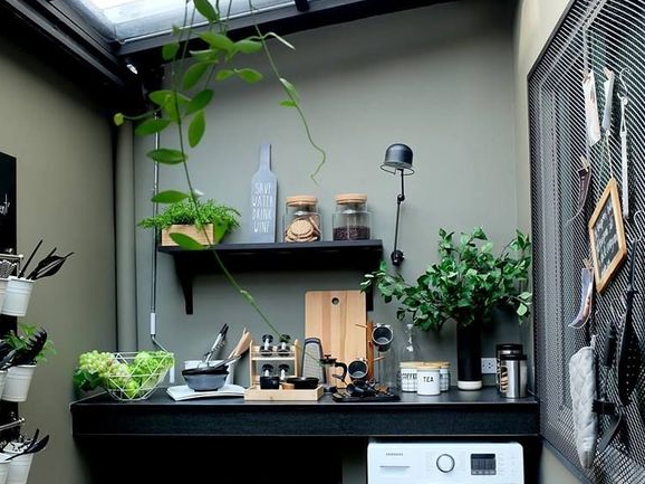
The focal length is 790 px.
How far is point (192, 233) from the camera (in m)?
3.39
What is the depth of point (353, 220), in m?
3.46
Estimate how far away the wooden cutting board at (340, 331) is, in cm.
357.0
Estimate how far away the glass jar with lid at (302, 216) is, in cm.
348.6
